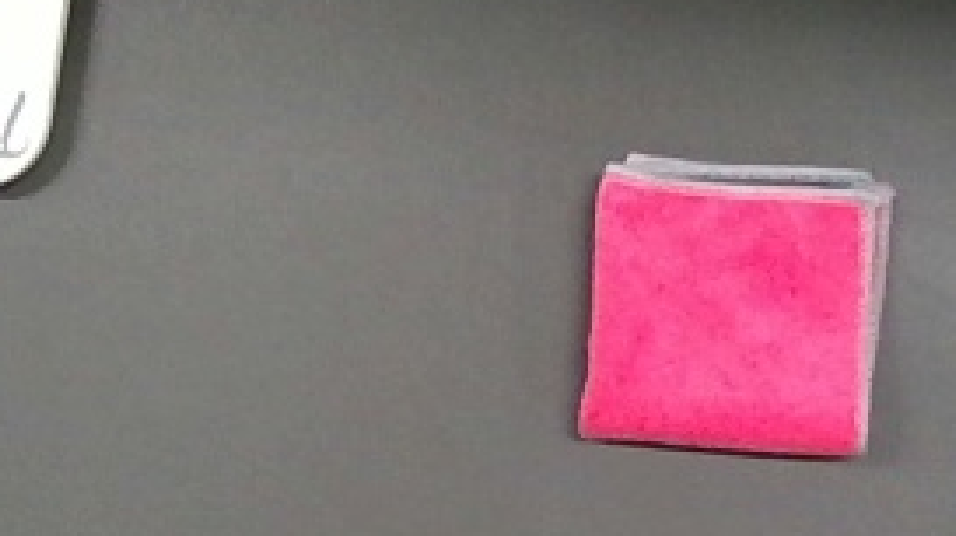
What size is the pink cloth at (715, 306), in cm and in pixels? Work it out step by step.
Physical span: about 12.3 cm
Edges: (589, 296), (879, 319)
Apparent span = sqrt((879 - 589)^2 + (319 - 296)^2) = 291 px
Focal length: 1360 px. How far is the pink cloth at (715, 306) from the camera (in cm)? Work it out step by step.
Depth = focal length * physical span / apparent span = 1360 * 12.3 / 291 = 57.5 cm
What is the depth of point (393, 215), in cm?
60.0
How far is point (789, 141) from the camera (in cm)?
58.5
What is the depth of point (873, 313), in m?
0.577
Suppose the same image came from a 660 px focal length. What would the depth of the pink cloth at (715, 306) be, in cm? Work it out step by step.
Depth = focal length * physical span / apparent span = 660 * 12.3 / 291 = 27.9 cm
